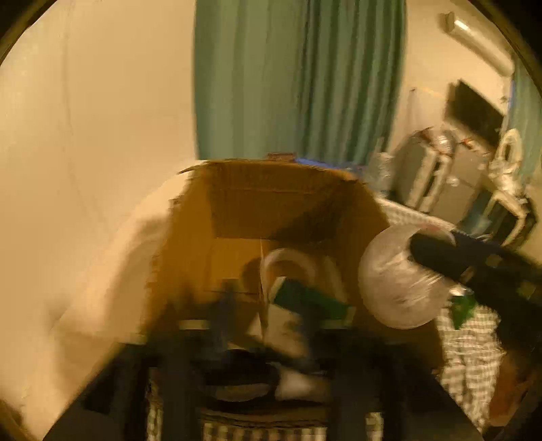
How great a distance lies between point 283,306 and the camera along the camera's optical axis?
0.604 ft

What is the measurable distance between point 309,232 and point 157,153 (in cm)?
34.6

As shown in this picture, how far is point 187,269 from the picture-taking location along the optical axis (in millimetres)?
206

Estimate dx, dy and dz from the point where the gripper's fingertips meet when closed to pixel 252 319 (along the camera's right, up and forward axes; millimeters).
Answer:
(-13, -75, 118)

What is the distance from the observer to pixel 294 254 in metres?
0.324

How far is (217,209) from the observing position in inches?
11.68

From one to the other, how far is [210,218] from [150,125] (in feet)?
0.806

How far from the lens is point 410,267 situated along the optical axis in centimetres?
8.2

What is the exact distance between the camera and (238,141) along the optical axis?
0.850 m

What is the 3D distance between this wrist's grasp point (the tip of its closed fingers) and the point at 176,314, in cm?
9.2

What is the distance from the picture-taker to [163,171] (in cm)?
42.0

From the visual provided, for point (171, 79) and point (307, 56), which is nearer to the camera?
point (171, 79)

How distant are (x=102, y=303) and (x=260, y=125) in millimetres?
1058

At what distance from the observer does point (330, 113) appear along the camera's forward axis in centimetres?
163.7

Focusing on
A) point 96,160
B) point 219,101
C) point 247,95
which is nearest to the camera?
point 96,160

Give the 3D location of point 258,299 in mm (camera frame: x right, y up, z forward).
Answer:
(-6, -90, 269)

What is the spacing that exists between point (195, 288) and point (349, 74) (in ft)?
6.600

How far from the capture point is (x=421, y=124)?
1284 mm

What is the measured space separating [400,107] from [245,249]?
193.0 cm

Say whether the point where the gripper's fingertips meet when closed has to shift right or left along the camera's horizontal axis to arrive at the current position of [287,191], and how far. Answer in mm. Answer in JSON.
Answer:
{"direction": "right", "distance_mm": 33}

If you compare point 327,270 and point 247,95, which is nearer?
point 327,270

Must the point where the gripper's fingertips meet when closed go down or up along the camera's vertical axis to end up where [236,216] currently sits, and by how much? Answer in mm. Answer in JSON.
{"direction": "up", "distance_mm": 58}

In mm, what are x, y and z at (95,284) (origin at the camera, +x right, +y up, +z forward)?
(-277, -87, 253)

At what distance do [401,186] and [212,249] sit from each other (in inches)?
74.11

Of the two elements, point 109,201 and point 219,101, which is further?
point 219,101

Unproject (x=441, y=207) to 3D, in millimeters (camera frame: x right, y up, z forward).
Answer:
(1552, 217, 1304)

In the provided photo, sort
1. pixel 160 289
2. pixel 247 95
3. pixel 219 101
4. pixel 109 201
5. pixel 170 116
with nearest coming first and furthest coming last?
pixel 160 289 → pixel 109 201 → pixel 170 116 → pixel 219 101 → pixel 247 95
